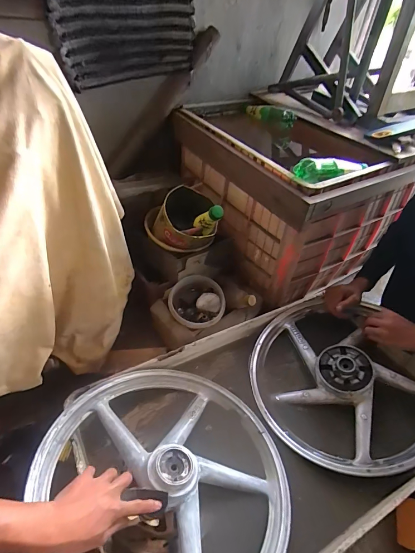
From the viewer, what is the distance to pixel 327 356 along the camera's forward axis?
0.74 m

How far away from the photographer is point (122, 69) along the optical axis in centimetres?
92.1

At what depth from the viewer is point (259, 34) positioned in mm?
1172

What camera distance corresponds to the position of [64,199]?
0.63m

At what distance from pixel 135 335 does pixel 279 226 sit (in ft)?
1.64

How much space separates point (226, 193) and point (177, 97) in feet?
1.16

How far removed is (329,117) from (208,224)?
0.60 m

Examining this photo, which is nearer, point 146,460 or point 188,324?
point 146,460

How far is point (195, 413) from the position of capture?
65.0 cm

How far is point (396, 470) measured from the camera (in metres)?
0.55

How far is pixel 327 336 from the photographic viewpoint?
36.13 inches

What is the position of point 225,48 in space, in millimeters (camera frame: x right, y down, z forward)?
(67, -777, 1150)

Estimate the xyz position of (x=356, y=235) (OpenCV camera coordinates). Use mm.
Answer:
(455, -120, 940)

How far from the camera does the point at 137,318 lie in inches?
35.38

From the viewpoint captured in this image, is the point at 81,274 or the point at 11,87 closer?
the point at 11,87

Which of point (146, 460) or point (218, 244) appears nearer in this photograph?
point (146, 460)

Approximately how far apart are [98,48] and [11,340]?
2.438 feet

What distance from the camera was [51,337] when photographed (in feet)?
2.19

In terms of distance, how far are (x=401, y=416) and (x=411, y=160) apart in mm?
709

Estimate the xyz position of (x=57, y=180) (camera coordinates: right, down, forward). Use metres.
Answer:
(-0.274, -0.171, 0.605)

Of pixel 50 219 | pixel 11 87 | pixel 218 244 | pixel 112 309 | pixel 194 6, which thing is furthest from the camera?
pixel 194 6

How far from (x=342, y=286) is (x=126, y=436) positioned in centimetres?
64.0

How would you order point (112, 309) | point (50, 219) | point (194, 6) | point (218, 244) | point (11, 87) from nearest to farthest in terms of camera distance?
point (11, 87), point (50, 219), point (112, 309), point (218, 244), point (194, 6)
